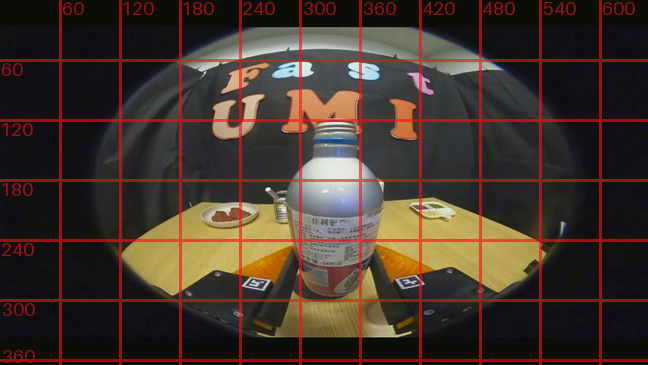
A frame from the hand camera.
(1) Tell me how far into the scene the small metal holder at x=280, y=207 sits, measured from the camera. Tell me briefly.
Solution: About 49.6 centimeters from the camera.
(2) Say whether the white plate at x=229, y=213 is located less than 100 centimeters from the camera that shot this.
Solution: yep
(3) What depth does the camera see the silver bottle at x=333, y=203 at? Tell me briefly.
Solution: Roughly 9.0 centimeters.
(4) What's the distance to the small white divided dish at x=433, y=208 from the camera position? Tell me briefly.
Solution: Somewhere near 57.7 centimeters.
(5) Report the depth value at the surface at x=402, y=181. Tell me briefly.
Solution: Approximately 85.6 centimeters.
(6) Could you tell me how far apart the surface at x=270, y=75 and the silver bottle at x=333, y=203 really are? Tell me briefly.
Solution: Roughly 98.8 centimeters in a straight line.
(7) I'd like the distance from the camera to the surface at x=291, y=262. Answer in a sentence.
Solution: That's 11.7 centimeters.
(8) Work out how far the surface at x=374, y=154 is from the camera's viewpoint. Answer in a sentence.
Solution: That's 81.2 centimeters.
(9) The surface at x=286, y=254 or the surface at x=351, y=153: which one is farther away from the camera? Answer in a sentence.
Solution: The surface at x=286, y=254 is deeper.
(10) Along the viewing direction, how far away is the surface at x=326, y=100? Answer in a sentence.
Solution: Its depth is about 72.9 centimeters.
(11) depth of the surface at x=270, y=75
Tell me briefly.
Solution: Roughly 66.9 centimeters.
